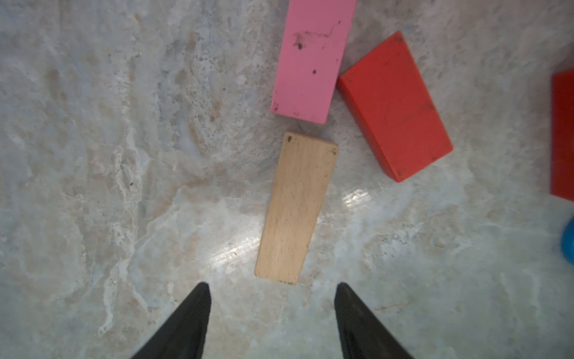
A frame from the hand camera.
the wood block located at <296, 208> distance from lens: 12.0 centimeters
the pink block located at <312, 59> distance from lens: 9.6 centimeters
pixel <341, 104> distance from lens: 11.5 centimeters
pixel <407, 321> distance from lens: 15.4 centimeters
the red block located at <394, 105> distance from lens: 9.9 centimeters
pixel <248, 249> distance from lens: 14.8 centimeters
